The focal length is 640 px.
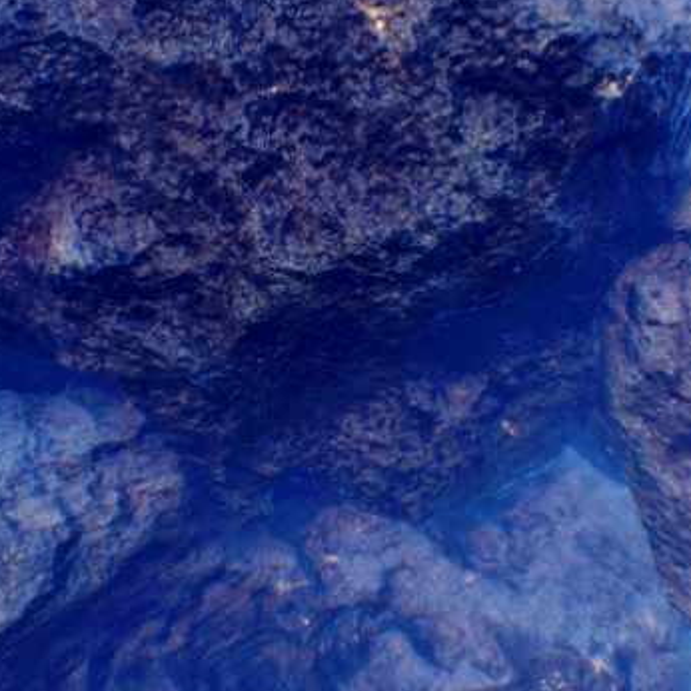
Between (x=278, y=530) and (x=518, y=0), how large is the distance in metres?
5.85

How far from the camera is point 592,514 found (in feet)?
27.6

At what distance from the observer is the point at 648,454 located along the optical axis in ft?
19.5

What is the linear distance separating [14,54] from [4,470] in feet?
10.8

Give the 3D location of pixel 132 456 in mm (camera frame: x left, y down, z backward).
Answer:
(1933, 968, -5686)

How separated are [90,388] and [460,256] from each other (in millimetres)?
3815

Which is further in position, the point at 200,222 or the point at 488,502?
the point at 488,502

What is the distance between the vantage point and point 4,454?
518cm

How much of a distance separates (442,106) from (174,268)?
6.64 ft

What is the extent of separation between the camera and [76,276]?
4.11m

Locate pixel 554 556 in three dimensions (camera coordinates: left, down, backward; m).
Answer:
(-2.30, 2.33, -7.91)

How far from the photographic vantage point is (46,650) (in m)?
5.45

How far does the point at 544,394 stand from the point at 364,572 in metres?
2.73

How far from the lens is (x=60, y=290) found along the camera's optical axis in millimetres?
4281

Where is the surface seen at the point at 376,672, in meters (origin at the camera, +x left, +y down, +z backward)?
(-0.25, 3.25, -6.96)

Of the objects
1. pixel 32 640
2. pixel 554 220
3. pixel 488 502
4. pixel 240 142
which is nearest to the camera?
pixel 240 142

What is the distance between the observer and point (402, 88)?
12.5ft

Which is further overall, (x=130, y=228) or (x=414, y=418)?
(x=414, y=418)

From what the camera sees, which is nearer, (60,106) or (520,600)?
(60,106)

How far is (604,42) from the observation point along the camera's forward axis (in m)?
3.74

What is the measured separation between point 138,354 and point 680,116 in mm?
4341

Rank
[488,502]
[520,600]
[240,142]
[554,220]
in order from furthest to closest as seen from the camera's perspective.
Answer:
[488,502] > [520,600] > [554,220] > [240,142]

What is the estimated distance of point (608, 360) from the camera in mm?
6012
